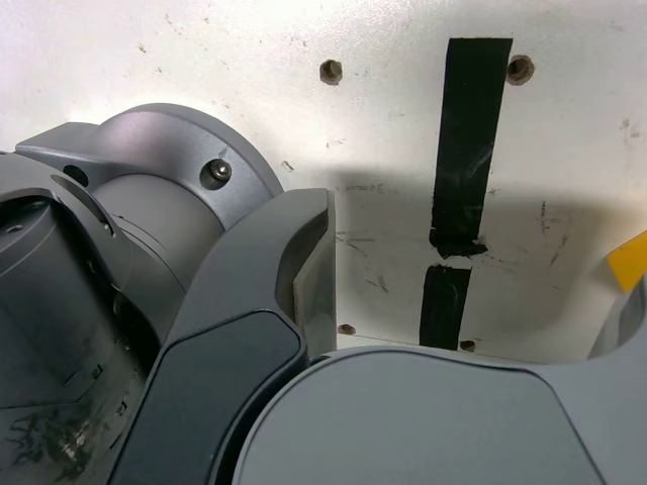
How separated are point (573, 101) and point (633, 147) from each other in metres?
0.026

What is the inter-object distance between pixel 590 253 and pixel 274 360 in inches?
5.70

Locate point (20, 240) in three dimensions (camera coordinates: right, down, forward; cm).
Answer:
(-6.9, 0.0, 9.0)

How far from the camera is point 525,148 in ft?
0.451

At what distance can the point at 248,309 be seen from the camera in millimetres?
76

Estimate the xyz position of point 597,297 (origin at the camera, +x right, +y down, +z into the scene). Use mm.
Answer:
(117, 23, 164)

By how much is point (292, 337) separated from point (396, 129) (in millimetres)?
101

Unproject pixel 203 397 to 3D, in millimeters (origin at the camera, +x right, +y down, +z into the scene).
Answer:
(-18, 24, 62)

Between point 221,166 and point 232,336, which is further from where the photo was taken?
point 221,166

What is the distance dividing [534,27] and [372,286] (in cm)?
12.0

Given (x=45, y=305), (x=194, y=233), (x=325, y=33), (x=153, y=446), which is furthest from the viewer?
(x=194, y=233)

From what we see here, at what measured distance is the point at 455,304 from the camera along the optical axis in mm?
185

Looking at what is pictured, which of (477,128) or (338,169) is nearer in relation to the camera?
(477,128)

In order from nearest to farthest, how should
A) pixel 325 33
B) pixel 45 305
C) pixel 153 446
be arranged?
pixel 153 446 → pixel 45 305 → pixel 325 33

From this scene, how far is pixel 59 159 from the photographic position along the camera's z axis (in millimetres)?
160

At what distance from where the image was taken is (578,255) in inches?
6.13

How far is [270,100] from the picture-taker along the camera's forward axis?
0.150 metres

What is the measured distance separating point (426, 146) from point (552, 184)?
0.156 feet

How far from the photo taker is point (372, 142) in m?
0.150

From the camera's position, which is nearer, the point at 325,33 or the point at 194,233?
the point at 325,33

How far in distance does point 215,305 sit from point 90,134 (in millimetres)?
133

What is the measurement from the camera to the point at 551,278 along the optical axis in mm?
165

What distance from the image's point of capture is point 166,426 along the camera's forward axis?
5.9 centimetres
